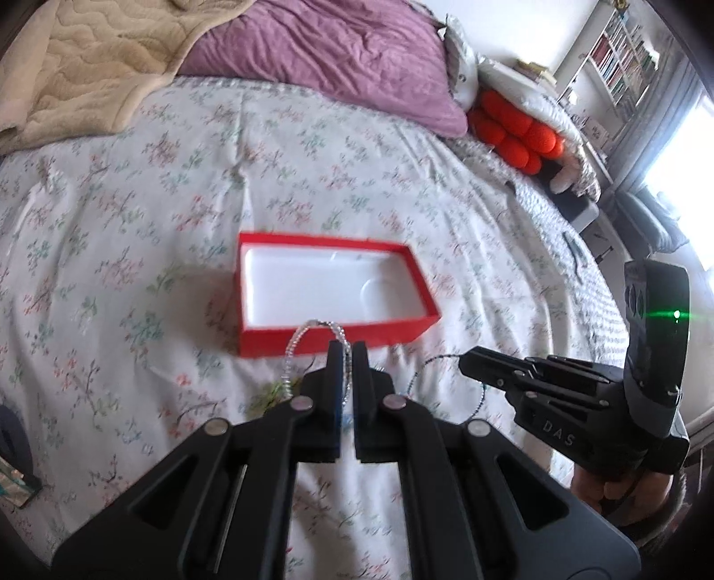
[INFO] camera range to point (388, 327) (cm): 23.3
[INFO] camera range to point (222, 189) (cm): 30.0
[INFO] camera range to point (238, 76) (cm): 44.1
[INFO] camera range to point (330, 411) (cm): 7.7
